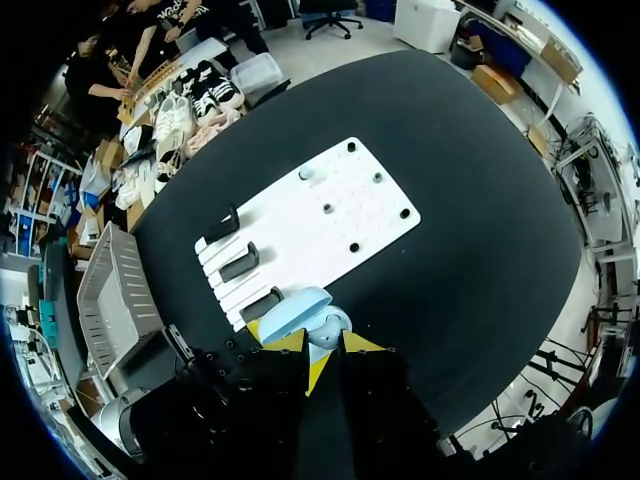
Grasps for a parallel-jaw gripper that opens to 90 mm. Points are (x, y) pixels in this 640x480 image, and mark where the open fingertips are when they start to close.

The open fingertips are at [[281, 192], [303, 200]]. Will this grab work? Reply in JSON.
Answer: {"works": false, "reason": "misses"}

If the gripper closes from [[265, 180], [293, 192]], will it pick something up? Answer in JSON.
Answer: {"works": false, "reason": "misses"}

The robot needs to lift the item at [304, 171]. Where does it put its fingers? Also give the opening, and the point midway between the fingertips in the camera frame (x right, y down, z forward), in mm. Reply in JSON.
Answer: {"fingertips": [[295, 169], [317, 177]], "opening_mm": 34, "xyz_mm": [-25, -107, 275]}

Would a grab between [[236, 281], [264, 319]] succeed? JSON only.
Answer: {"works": false, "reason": "finger_hits_object"}

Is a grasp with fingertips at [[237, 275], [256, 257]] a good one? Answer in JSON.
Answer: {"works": false, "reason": "too_narrow"}

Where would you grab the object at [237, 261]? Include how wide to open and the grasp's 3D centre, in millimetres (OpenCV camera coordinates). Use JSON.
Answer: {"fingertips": [[238, 252], [253, 279]], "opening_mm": 43, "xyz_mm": [-104, 20, 266]}

